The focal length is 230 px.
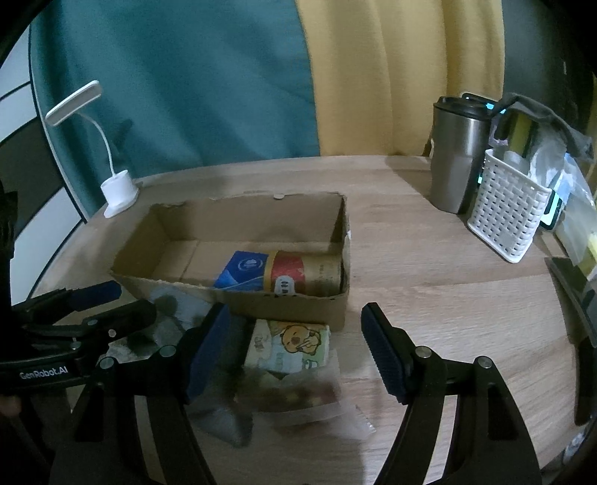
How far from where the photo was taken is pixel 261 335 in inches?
7.05

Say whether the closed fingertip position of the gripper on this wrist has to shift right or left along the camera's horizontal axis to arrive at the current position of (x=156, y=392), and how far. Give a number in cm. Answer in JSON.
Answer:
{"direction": "left", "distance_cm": 4.4}

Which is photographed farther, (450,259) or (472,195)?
(472,195)

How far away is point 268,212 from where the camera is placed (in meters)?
0.259

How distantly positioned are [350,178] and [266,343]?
32.8cm

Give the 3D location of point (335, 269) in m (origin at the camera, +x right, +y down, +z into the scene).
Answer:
(0.031, 0.020, 0.175)

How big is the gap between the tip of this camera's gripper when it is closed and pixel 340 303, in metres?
0.042

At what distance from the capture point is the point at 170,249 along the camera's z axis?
303mm

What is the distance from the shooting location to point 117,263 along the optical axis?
21.3cm

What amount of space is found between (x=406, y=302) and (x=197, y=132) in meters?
0.541

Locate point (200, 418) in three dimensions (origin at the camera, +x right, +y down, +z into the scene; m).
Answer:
(-0.075, 0.139, 0.132)

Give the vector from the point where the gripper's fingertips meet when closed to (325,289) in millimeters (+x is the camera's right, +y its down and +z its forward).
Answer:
(22, -2, 42)

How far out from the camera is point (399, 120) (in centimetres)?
39.5

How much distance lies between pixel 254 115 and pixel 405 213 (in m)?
0.359

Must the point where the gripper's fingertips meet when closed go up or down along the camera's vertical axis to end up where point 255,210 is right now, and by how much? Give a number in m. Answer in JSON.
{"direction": "up", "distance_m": 0.074}

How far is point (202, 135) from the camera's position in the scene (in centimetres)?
47.5

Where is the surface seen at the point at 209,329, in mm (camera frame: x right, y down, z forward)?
(-36, 36, 87)

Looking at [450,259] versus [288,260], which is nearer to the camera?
[288,260]

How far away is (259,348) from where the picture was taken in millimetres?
170

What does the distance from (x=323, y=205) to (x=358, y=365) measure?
0.162 meters

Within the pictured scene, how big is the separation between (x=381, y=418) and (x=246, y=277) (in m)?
0.181

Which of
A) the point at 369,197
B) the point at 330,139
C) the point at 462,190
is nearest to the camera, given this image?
the point at 462,190

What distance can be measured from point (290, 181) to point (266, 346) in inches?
12.44

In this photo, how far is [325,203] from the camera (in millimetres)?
239

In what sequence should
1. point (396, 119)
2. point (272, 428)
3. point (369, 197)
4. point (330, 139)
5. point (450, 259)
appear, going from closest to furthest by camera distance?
1. point (272, 428)
2. point (450, 259)
3. point (369, 197)
4. point (396, 119)
5. point (330, 139)

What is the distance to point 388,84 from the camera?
32.9 centimetres
